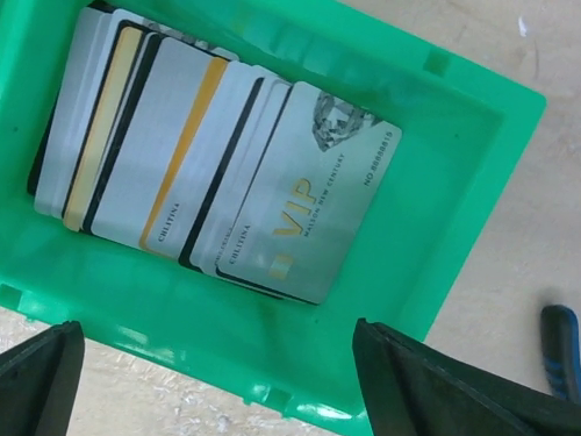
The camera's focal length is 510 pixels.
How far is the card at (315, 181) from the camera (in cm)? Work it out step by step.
True span ≈ 8.5 cm
Edges: (268, 289), (349, 105)
Span in pixels = √((349 - 268)² + (289 - 105)²) = 201 px
Distance from the camera = focal length · true span / span in pixels = 510 · 8.5 / 201 = 21.6 cm
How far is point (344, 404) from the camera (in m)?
0.156
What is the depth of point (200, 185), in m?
0.211
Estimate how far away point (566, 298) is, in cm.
23.9
